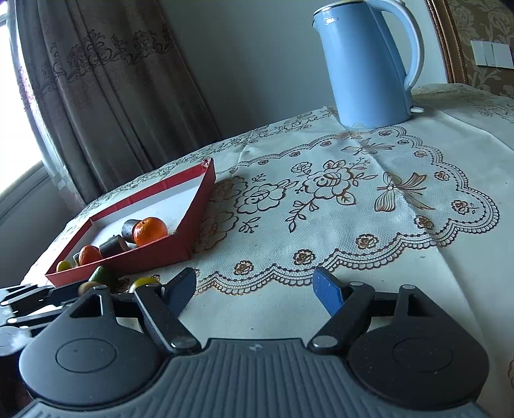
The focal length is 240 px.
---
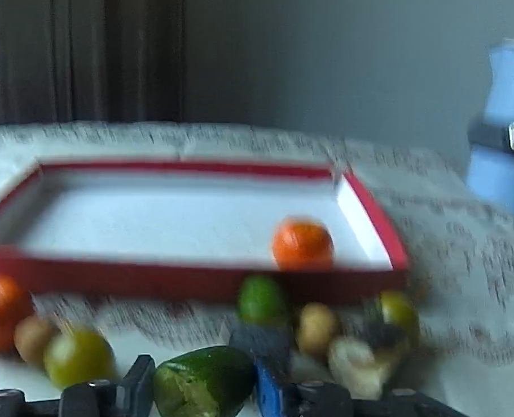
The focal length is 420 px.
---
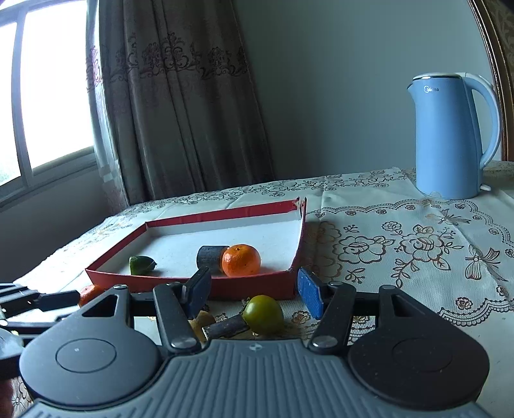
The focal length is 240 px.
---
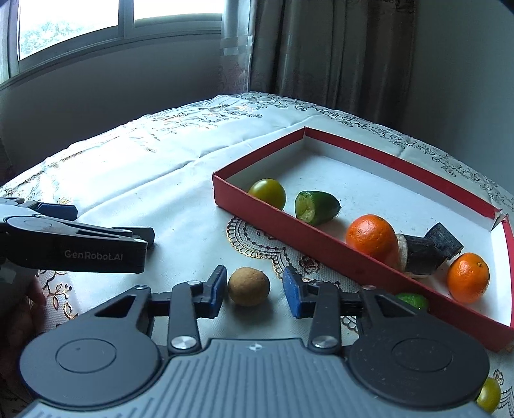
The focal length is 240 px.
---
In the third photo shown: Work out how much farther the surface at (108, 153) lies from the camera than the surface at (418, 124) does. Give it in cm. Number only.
44.3
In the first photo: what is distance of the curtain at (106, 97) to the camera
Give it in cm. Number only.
80.6
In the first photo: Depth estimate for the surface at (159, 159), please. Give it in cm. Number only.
104.1
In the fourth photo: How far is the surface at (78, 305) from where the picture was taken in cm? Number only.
12.7
